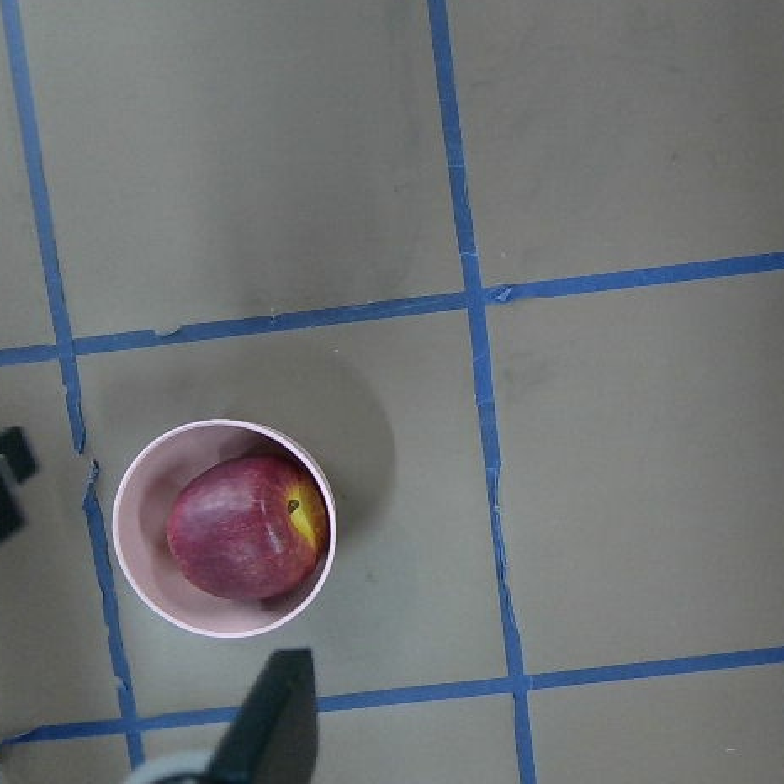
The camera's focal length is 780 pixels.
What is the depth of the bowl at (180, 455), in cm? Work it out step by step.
Actual size: about 12.1 cm
Edges: (224, 419), (224, 636)
Size in the image = 636 - 419 = 217 px
Distance from the camera = focal length * actual size / size in the image = 780 * 12.1 / 217 = 43.5 cm
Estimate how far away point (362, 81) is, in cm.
44.2
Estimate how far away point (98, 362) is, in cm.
46.3
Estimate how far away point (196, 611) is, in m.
0.429
